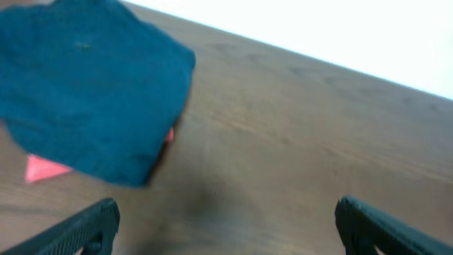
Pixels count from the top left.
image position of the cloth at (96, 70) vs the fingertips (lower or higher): Higher.
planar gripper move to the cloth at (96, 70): Left: 165 millimetres, then up: 11 millimetres.
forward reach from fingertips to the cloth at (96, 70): 218 millimetres.
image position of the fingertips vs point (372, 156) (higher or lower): Lower.
